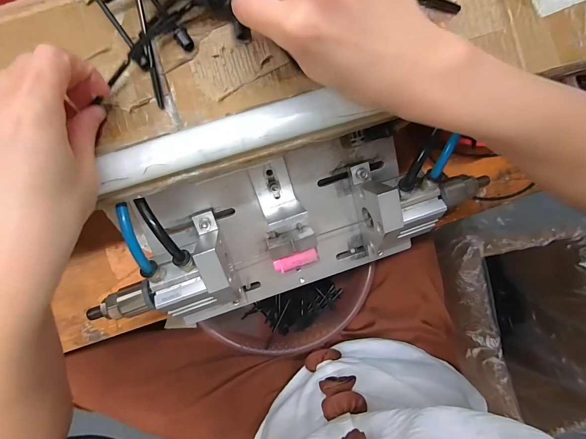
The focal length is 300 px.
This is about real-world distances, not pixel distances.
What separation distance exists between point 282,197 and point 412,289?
30.3cm

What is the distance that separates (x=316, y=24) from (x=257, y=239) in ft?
0.721

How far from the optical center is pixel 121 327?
356 mm

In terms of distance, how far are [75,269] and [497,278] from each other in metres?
1.115

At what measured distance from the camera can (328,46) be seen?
0.512ft

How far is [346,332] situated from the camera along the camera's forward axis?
544 mm

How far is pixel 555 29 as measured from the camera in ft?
0.796

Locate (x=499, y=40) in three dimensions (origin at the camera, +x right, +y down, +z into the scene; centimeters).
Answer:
(16.1, -13.9, 23.7)

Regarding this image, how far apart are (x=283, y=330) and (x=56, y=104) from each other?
1.635 feet

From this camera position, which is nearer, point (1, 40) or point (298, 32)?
point (298, 32)

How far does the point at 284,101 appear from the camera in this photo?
216mm

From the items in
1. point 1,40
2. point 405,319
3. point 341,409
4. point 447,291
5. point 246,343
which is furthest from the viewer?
point 447,291

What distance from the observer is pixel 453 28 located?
0.234 m

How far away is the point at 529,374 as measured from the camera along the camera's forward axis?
875 mm

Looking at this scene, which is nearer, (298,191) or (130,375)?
(298,191)

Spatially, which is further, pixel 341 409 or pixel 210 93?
pixel 341 409

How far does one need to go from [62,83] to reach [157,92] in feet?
0.204

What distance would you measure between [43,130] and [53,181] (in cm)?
2.6

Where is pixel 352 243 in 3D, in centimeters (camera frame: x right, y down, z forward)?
(6.8, 2.7, 35.0)

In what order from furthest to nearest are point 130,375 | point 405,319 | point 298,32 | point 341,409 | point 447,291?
point 447,291
point 405,319
point 130,375
point 341,409
point 298,32

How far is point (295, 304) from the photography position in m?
0.565

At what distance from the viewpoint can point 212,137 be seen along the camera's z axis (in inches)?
8.48

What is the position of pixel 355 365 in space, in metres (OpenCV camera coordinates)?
(0.085, 0.199, 0.414)
